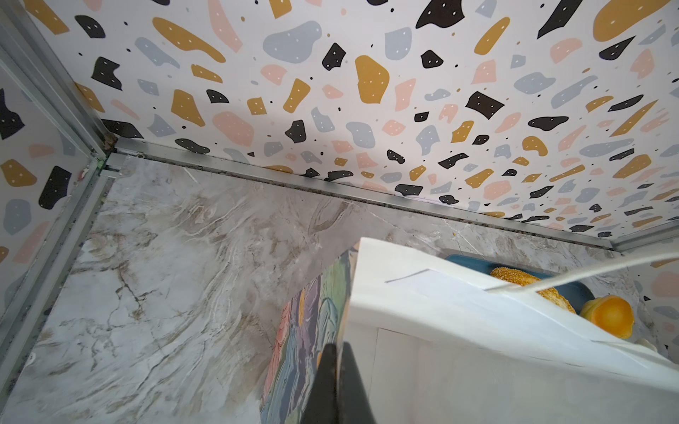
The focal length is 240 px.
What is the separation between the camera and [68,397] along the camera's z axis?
0.241 m

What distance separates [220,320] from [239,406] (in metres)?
0.095

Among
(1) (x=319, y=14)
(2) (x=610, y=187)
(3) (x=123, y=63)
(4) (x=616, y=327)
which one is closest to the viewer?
(1) (x=319, y=14)

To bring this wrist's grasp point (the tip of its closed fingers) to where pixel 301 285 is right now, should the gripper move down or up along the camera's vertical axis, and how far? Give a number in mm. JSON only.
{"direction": "down", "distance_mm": 35}

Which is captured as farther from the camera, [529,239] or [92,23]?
[529,239]

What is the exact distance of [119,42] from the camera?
256 millimetres

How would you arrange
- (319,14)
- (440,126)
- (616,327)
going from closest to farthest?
(319,14), (440,126), (616,327)

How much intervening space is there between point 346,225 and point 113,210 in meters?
0.332

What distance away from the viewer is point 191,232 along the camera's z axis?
1.105ft

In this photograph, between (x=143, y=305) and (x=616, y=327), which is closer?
(x=143, y=305)

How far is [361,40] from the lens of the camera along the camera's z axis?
0.254m

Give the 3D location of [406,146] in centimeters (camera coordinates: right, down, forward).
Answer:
(11.6, -11.7, 38.8)

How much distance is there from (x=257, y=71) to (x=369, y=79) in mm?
135

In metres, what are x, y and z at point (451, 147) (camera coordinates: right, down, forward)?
(0.191, -0.116, 0.387)

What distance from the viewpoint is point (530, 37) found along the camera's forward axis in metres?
0.251

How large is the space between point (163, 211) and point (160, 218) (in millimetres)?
11

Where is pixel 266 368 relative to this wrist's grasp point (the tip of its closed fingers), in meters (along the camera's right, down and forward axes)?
(-0.086, 0.120, 0.206)

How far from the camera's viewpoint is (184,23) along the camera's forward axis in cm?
24.1

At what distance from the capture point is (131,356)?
0.877 ft

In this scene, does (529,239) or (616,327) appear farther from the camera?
(529,239)

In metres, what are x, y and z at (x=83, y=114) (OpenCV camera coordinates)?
(-0.343, -0.141, 0.324)

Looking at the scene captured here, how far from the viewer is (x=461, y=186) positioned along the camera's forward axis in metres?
0.477

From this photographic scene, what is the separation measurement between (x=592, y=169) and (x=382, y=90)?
0.425 meters

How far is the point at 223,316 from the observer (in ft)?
1.012

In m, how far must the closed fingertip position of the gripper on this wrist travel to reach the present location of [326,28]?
0.282

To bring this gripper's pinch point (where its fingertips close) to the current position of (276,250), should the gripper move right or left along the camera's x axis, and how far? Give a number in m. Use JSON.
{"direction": "left", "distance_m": 0.089}

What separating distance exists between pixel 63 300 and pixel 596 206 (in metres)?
0.928
